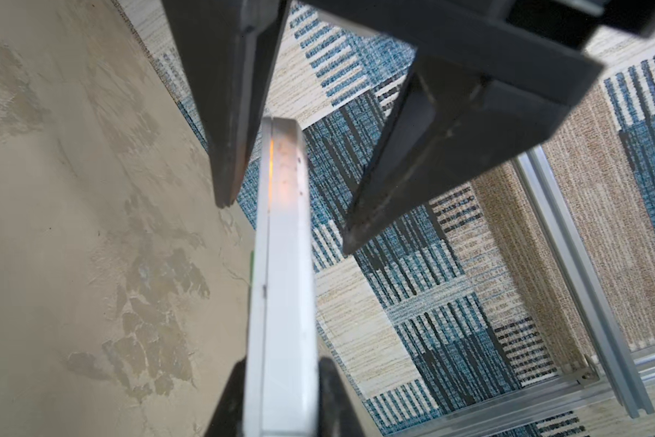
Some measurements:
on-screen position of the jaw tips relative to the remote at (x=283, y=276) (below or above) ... Below.
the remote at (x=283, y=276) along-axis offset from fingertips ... 0.4 inches.
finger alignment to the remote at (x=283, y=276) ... 0.1 inches to the right and 1.0 inches up.
